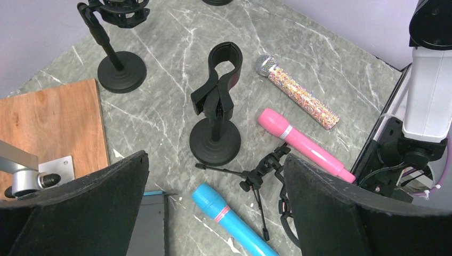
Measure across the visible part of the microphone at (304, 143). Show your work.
Actual span ≈ 23.3 cm
Edges: (261, 114), (355, 178)
Span in the image = √((355 - 261)² + (178 - 114)²) = 114 px
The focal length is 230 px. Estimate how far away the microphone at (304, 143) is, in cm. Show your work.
Depth = focal length × actual span / span in the image = 230 × 23.3 / 114 = 47.0 cm
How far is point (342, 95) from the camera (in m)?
0.565
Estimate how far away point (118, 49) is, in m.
0.569
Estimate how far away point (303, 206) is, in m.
0.112
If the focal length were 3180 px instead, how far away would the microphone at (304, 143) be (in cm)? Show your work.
Depth = focal length × actual span / span in the image = 3180 × 23.3 / 114 = 649.9 cm
